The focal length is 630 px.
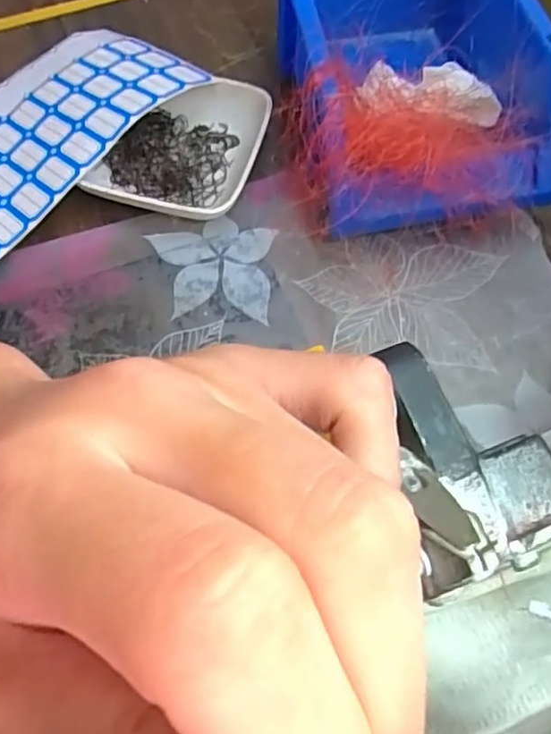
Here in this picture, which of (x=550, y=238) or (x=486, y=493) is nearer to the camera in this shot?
(x=486, y=493)

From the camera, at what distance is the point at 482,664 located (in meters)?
0.232

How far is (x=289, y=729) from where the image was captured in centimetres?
6.6

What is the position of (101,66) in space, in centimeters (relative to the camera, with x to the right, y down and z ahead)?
(-10.6, -18.3, 36.8)

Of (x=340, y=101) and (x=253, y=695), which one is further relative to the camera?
(x=340, y=101)

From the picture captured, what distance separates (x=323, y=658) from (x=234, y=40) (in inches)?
16.38

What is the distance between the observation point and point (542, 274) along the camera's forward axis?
13.00 inches

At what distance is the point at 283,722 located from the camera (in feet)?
0.216

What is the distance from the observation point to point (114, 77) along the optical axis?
0.356 m

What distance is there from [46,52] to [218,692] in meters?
0.424

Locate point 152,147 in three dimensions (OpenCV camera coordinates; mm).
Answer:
(-73, -129, 360)

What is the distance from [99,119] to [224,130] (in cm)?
7.3

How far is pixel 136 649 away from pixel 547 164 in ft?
1.011

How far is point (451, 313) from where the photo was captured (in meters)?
0.322

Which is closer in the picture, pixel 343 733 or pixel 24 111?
pixel 343 733

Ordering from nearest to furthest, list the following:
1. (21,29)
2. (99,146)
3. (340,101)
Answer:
1. (340,101)
2. (99,146)
3. (21,29)

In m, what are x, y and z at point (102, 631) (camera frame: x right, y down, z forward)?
(-0.019, 0.028, 0.069)

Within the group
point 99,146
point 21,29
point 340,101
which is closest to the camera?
point 340,101

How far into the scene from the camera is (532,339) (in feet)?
1.041

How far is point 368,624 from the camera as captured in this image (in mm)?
76

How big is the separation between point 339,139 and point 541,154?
104 millimetres

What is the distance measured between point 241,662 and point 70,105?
1.168 feet

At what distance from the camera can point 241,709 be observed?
64 mm
